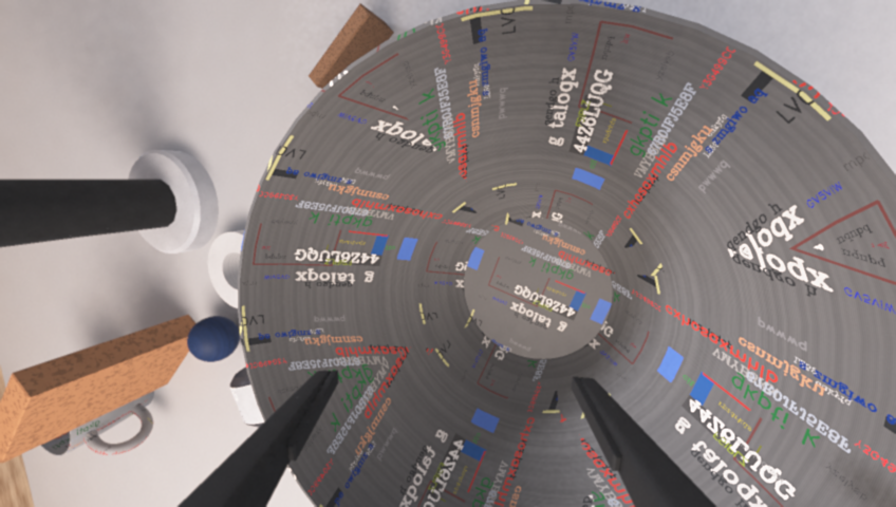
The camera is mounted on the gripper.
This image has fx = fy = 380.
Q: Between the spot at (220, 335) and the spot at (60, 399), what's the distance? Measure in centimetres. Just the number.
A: 11.0
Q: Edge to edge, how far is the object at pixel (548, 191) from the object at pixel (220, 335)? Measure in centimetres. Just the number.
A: 16.3
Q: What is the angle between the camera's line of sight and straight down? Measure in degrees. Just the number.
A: 23
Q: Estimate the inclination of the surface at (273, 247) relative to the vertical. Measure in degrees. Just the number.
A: 25
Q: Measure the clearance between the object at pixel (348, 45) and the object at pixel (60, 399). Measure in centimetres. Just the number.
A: 26.6
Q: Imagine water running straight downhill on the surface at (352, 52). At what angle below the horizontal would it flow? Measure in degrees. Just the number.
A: 90
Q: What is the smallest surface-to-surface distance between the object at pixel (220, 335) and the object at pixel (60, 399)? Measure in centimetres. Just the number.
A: 2.1
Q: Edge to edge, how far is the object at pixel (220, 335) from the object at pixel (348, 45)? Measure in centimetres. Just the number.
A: 21.7
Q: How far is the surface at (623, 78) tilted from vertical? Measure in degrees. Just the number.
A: 31
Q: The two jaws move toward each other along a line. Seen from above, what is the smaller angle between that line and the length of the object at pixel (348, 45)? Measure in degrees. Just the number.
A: 43
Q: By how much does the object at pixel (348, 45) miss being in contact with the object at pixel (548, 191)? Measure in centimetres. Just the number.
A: 9.8
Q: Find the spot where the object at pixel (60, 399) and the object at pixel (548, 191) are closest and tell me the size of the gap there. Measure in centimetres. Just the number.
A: 19.6
